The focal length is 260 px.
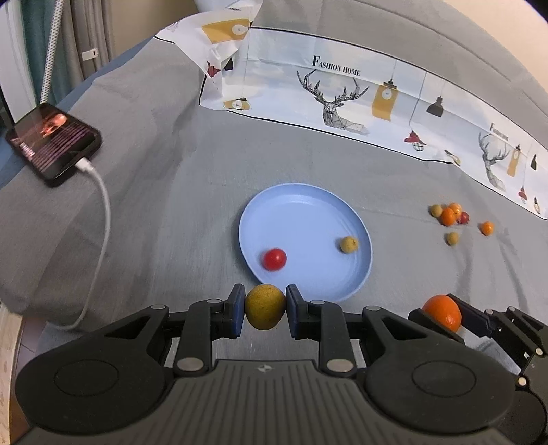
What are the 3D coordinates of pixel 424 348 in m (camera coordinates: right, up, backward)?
(0.048, -0.037, -0.060)

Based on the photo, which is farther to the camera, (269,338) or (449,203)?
(449,203)

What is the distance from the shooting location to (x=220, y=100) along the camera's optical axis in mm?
523

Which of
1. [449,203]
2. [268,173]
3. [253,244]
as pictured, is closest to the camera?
[253,244]

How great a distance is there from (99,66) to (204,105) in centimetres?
45.2

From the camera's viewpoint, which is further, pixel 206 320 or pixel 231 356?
pixel 231 356

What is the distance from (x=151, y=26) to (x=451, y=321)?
101.4 centimetres

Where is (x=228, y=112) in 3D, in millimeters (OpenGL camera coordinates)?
(-84, 251, -506)

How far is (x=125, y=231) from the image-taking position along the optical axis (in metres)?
0.254

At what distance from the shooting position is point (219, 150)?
17.44 inches

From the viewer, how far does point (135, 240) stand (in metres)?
0.273

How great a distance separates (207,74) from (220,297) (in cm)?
41.4

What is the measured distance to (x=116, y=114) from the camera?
0.244 metres

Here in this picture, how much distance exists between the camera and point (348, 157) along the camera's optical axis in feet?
1.629

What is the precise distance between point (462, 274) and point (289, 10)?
0.676 m

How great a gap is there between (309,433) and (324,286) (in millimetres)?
301

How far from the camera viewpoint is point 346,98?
1.929ft

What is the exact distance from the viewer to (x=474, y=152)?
1.964 ft

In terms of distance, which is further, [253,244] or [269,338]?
[253,244]

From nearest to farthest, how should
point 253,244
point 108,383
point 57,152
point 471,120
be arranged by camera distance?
point 108,383
point 57,152
point 253,244
point 471,120

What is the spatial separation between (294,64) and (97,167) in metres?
0.529

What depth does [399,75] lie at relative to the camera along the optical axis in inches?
20.08

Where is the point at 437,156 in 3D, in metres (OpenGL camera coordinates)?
(0.454, 0.193, -0.550)
